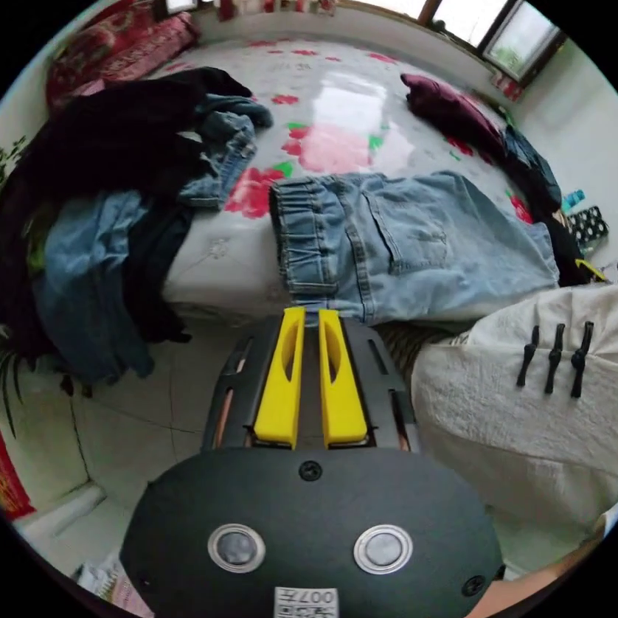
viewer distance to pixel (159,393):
94.3cm.
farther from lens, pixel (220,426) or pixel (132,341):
Pixel (132,341).
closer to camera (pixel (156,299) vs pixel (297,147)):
Pixel (156,299).
